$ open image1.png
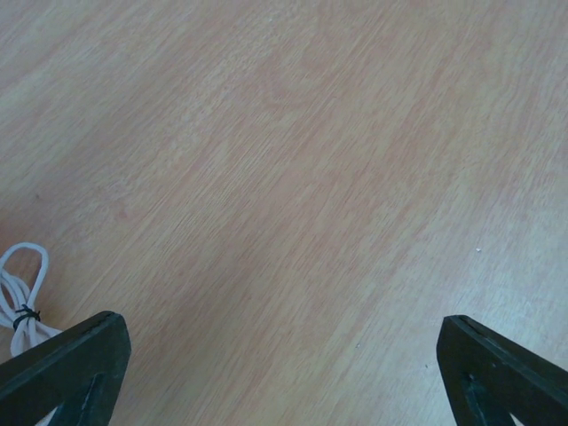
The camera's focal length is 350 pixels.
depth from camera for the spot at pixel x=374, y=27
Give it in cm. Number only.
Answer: 26.7
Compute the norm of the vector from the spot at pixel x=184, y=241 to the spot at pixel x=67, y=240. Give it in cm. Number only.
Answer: 7.3
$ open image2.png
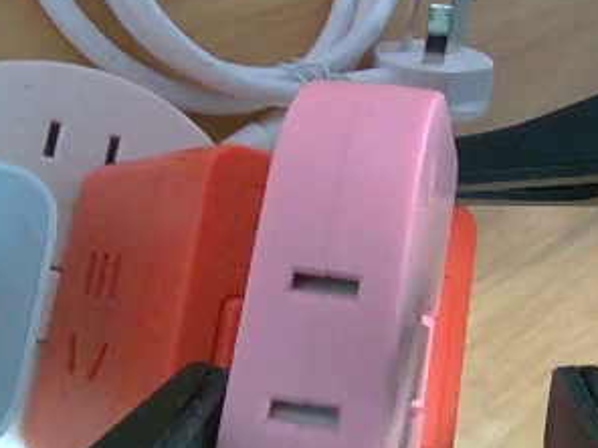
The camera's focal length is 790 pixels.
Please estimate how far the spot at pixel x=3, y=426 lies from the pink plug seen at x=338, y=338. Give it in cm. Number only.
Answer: 5.7
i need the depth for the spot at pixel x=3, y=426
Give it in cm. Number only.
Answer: 11.9
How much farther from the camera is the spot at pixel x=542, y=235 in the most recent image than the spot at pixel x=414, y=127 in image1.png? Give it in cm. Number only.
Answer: 4.2
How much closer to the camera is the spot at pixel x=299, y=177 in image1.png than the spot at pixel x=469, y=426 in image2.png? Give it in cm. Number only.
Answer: 3.5
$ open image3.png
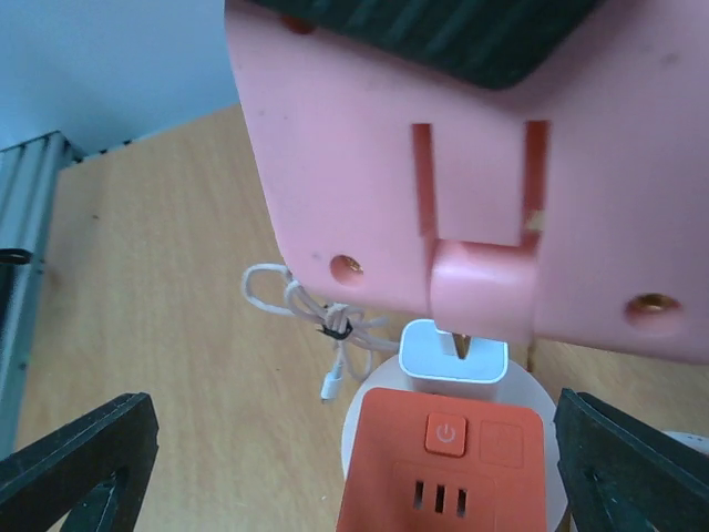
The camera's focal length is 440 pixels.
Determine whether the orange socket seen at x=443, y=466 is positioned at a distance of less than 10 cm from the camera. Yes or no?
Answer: no
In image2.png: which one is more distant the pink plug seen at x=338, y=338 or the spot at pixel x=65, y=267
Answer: spot at pixel x=65, y=267
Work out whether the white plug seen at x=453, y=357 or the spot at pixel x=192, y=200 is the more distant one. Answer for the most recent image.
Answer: spot at pixel x=192, y=200
